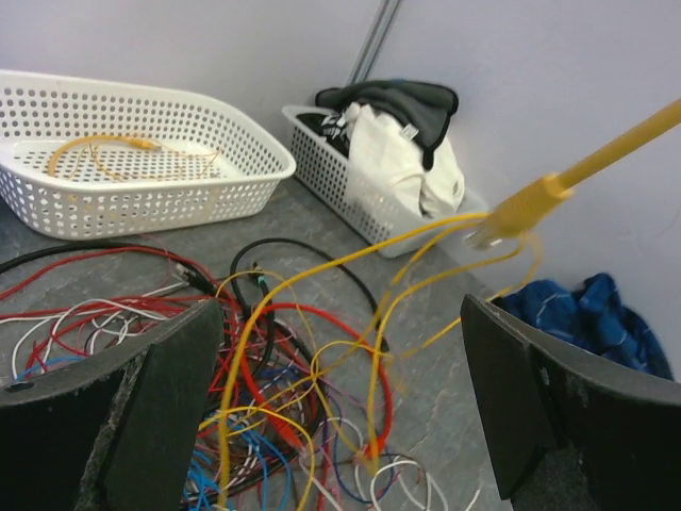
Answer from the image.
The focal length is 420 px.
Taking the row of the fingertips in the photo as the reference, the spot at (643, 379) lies below it.
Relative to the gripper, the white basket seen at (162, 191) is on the left.
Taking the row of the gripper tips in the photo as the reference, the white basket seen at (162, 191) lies above it.
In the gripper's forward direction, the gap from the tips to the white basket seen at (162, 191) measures 24.9 cm.
